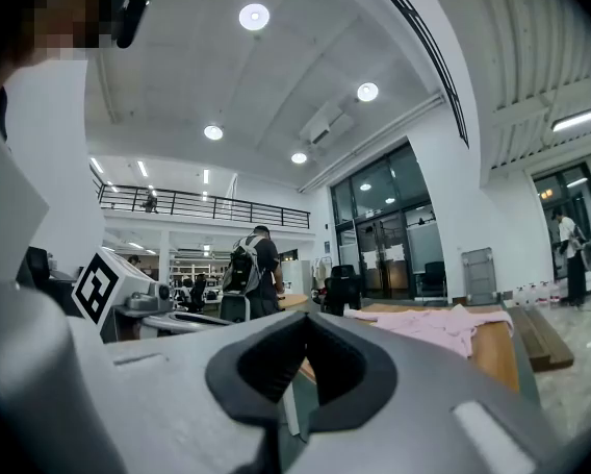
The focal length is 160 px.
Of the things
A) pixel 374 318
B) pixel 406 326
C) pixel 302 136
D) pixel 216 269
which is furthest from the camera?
pixel 216 269

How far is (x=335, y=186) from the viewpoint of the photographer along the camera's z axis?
20.984 ft

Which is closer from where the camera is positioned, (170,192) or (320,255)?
(170,192)

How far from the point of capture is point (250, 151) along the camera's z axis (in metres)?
5.722

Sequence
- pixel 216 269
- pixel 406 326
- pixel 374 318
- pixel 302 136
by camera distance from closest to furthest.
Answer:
pixel 406 326 < pixel 374 318 < pixel 302 136 < pixel 216 269

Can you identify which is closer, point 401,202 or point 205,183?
point 401,202

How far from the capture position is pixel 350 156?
483.5cm

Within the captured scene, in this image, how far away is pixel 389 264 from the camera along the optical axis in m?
4.132

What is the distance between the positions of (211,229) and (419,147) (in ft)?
21.034

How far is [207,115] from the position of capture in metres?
3.927

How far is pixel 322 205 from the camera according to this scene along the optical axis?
645.9cm

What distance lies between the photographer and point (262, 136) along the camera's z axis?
5.093m

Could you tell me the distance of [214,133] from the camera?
368.6 cm

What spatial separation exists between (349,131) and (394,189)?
2641 mm

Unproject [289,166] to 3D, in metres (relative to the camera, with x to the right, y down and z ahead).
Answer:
(-0.283, -3.150, 6.649)

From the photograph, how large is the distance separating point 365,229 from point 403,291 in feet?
7.451

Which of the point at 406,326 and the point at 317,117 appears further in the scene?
the point at 317,117

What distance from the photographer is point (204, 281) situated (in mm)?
3525

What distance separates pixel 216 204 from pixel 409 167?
6.347 m

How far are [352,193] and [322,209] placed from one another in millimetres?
1433

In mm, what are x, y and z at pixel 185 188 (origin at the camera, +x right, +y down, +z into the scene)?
(-5339, -2337, 6664)

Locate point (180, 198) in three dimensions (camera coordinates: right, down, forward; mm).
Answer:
(-3781, -1243, 4502)

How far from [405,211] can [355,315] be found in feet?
13.639
